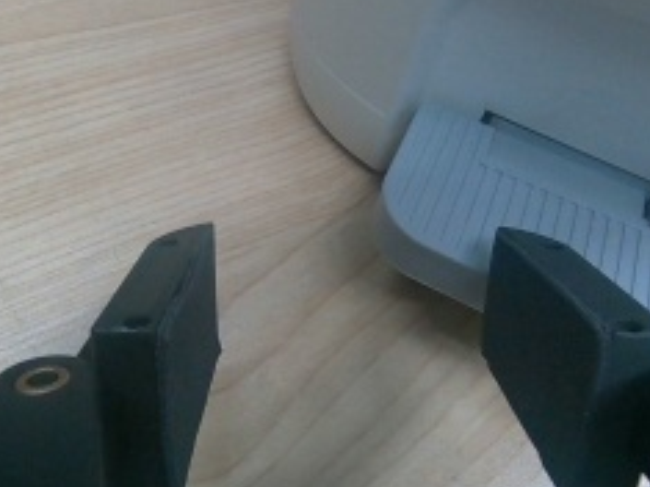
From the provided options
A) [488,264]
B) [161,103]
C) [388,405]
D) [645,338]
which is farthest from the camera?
[161,103]

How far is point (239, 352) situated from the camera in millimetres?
123

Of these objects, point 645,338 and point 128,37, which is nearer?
point 645,338

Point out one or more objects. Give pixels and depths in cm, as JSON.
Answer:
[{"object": "ribbed foot pedal", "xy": [573, 217], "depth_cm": 11.8}]

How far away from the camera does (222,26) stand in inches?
6.91

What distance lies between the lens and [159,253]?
3.48 inches

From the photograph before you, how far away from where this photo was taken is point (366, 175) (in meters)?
0.15

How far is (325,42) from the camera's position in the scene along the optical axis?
13.5 centimetres

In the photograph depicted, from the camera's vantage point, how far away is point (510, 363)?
0.09 metres

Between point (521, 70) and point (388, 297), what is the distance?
5.4 centimetres

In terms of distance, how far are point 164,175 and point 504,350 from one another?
0.09 meters

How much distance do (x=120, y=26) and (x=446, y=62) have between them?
98 mm

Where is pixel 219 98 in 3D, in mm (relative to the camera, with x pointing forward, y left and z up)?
(160, 28, 39)

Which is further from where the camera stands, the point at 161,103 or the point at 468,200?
the point at 161,103

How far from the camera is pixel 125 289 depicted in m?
0.08

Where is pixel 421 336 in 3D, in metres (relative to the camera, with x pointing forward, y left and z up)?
(0.132, -0.021, -0.020)

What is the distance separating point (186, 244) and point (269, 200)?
56 mm

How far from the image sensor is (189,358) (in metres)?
0.08
